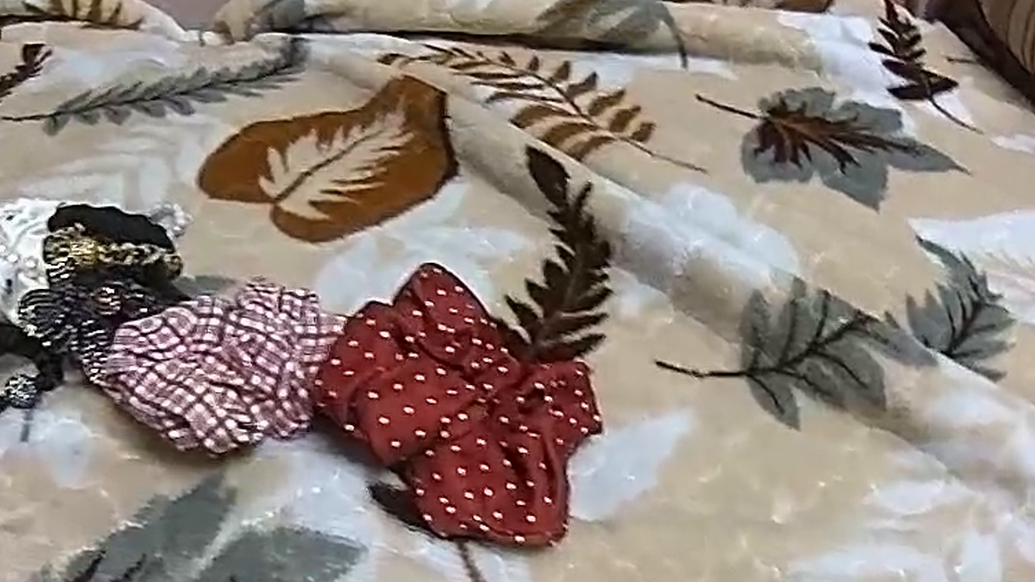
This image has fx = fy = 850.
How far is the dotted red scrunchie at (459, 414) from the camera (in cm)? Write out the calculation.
Physical span ~ 8.5 cm
Opposite edges: (342, 333), (568, 487)
Span in pixels = sqrt((568 - 342)**2 + (487 - 333)**2) = 273 px
Distance = focal length * physical span / span in pixels = 850 * 8.5 / 273 = 26.5 cm
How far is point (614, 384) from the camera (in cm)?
31.0
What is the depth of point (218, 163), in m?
0.43
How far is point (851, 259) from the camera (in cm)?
34.8
